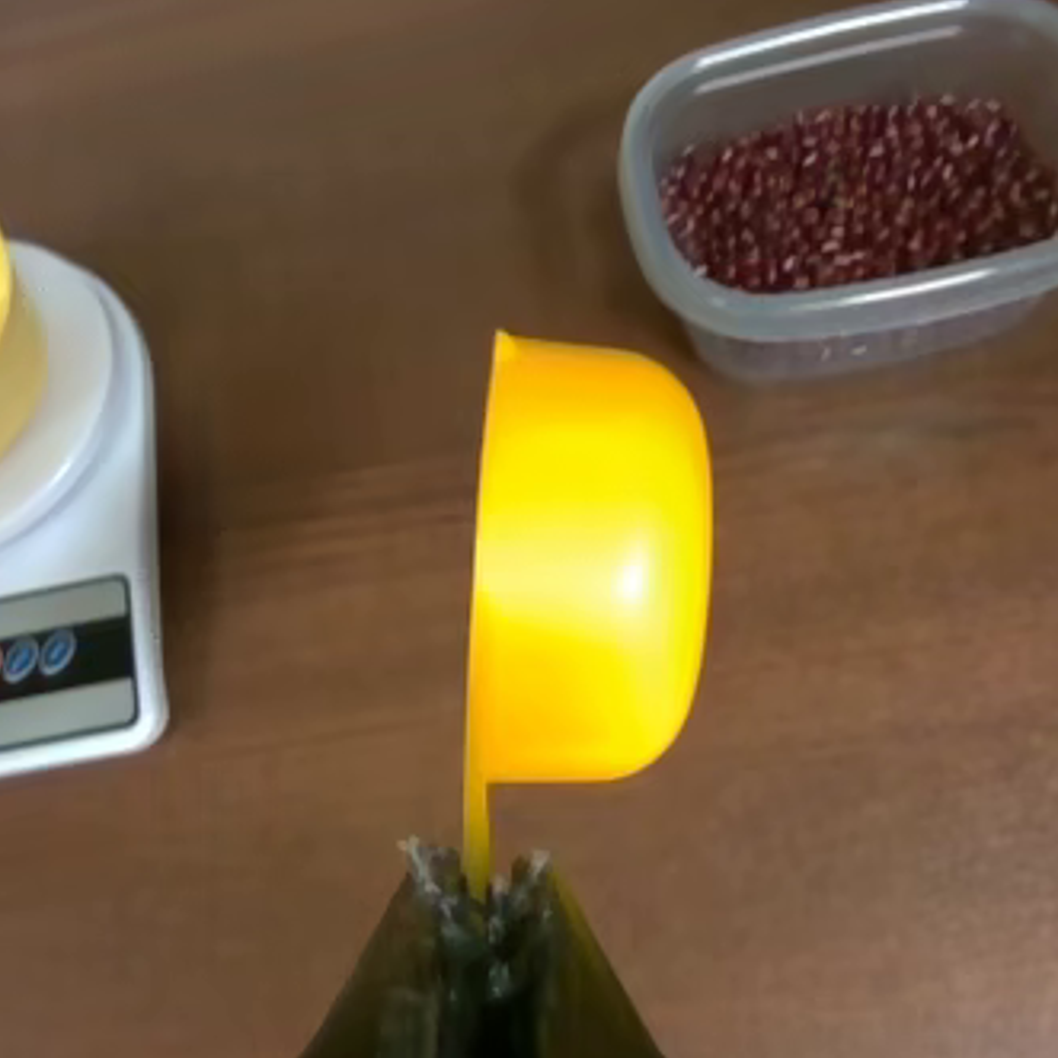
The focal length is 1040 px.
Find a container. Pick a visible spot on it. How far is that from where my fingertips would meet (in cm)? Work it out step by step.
Where the fingertips would meet: at (496, 906), depth ≈ 9.5 cm
Container: at (989, 43), depth ≈ 35.9 cm
Ahead = object depth − fingertip depth = 35.9 − 9.5 = 26.4 cm
Right of the fingertips ≈ 17.1 cm
Down from the fingertips ≈ -20.3 cm
Total distance = √(ahead² + right² + down²) = √(26.4² + 17.1² + (-20.3)²) = 37.4 cm
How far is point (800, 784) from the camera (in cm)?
33.6
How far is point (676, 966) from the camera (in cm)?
32.1
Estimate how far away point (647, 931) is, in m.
0.326
